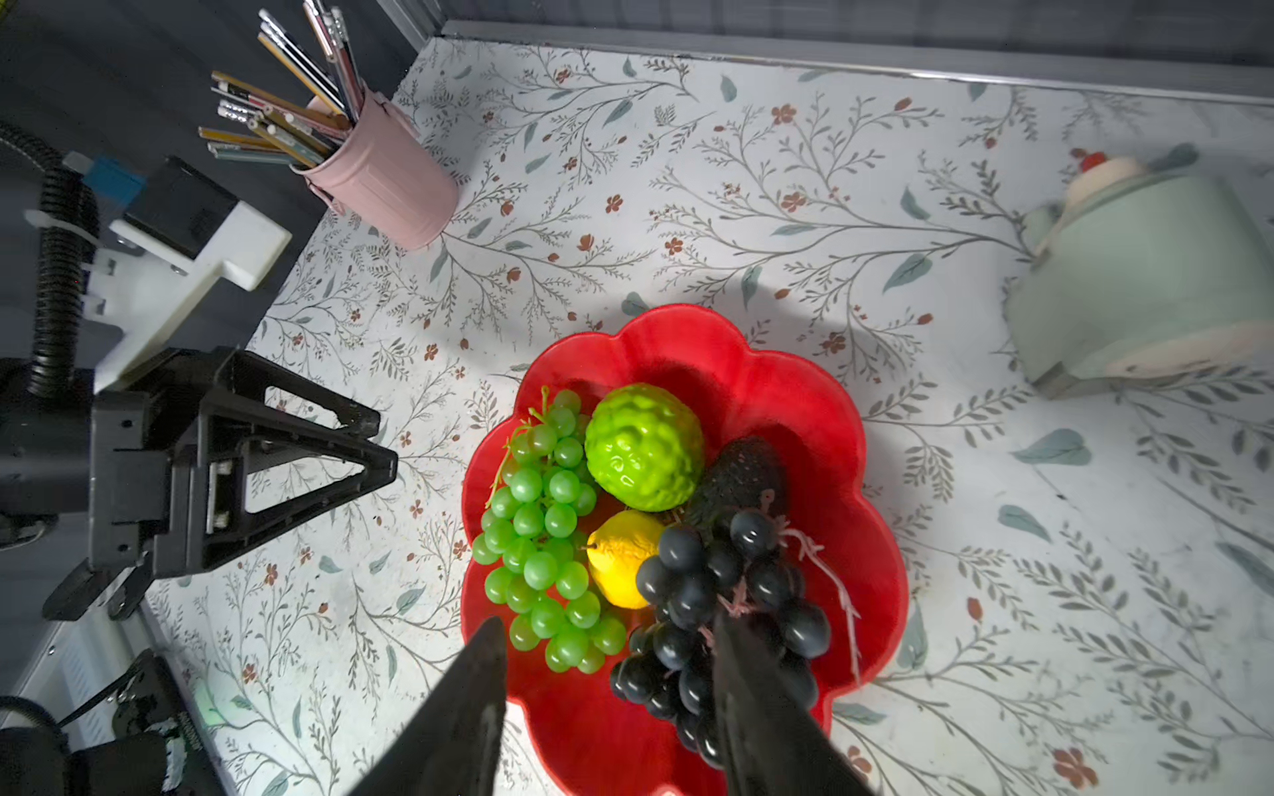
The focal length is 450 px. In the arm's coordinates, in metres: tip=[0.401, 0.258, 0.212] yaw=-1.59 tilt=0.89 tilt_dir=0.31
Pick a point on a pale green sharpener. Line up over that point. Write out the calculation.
Pale green sharpener: at (1143, 296)
Going straight down, the gripper lands at: (695, 608)
Offset right in the image ≈ 0.173 m
Offset up in the image ≈ 0.102 m
Image right, in the arm's axes = (cos(yaw), sin(yaw)) = (cos(-1.59), sin(-1.59)) = (-0.019, -1.000)
Image up, in the arm's axes = (-sin(yaw), cos(yaw)) = (1.000, -0.019)
Move = offset right × image right + offset up × image up = 0.173 × (-0.019, -1.000) + 0.102 × (1.000, -0.019) = (0.099, -0.175) m
Goal = tip + move = (0.401, 0.258) + (0.099, -0.175) = (0.500, 0.083) m
Distance to move = √(0.099² + (-0.175)²) = 0.201 m
Lined up before the move (within 0.02 m)? 0.201 ≥ 0.02, so no
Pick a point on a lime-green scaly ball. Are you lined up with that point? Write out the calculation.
Lime-green scaly ball: at (643, 446)
Going straight down, the gripper lands at: (695, 608)
Offset right in the image ≈ -0.031 m
Offset up in the image ≈ 0.071 m
Image right, in the arm's axes = (cos(yaw), sin(yaw)) = (cos(-1.59), sin(-1.59)) = (-0.019, -1.000)
Image up, in the arm's axes = (-sin(yaw), cos(yaw)) = (1.000, -0.019)
Move = offset right × image right + offset up × image up = -0.031 × (-0.019, -1.000) + 0.071 × (1.000, -0.019) = (0.072, 0.030) m
Goal = tip + move = (0.401, 0.258) + (0.072, 0.030) = (0.473, 0.288) m
Distance to move = √(0.072² + 0.030²) = 0.078 m
Lined up (within 0.02 m)? 0.078 ≥ 0.02, so no
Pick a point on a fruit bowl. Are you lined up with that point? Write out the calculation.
Fruit bowl: at (604, 747)
Going straight down, the gripper lands at: (695, 608)
Offset right in the image ≈ -0.072 m
Offset up in the image ≈ -0.071 m
Image right, in the arm's axes = (cos(yaw), sin(yaw)) = (cos(-1.59), sin(-1.59)) = (-0.019, -1.000)
Image up, in the arm's axes = (-sin(yaw), cos(yaw)) = (1.000, -0.019)
Move = offset right × image right + offset up × image up = -0.072 × (-0.019, -1.000) + (-0.071) × (1.000, -0.019) = (-0.070, 0.073) m
Goal = tip + move = (0.401, 0.258) + (-0.070, 0.073) = (0.331, 0.331) m
Distance to move = √((-0.070)² + 0.073²) = 0.101 m
Lined up (within 0.02 m)? 0.101 ≥ 0.02, so no
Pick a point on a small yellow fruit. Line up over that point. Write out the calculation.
Small yellow fruit: at (626, 540)
Going straight down, the gripper lands at: (695, 608)
Offset right in the image ≈ -0.050 m
Offset up in the image ≈ 0.027 m
Image right, in the arm's axes = (cos(yaw), sin(yaw)) = (cos(-1.59), sin(-1.59)) = (-0.019, -1.000)
Image up, in the arm's axes = (-sin(yaw), cos(yaw)) = (1.000, -0.019)
Move = offset right × image right + offset up × image up = -0.050 × (-0.019, -1.000) + 0.027 × (1.000, -0.019) = (0.028, 0.049) m
Goal = tip + move = (0.401, 0.258) + (0.028, 0.049) = (0.429, 0.307) m
Distance to move = √(0.028² + 0.049²) = 0.056 m
Lined up before the move (within 0.02 m)? 0.056 ≥ 0.02, so no
